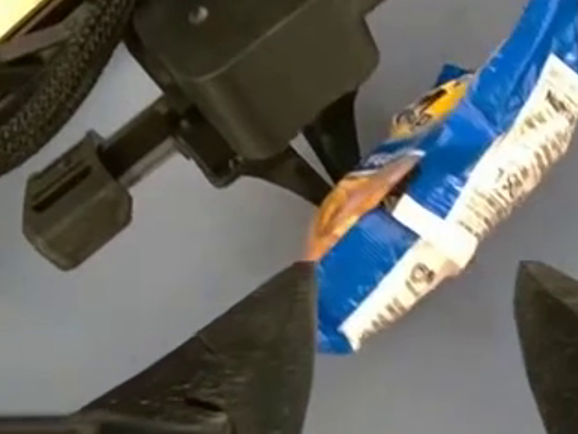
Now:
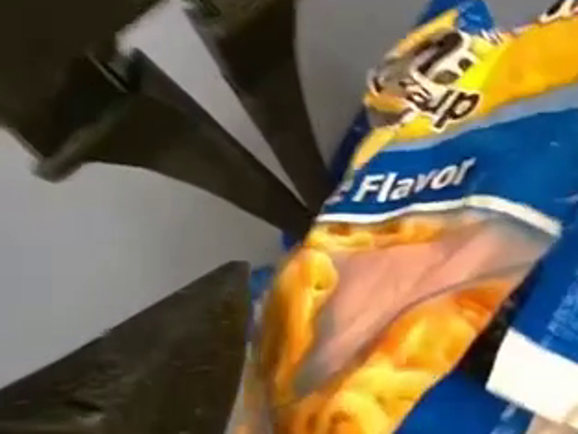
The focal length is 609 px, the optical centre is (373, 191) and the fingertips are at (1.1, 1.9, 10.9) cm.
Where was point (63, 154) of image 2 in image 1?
[230, 173]
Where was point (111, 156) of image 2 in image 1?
[252, 172]
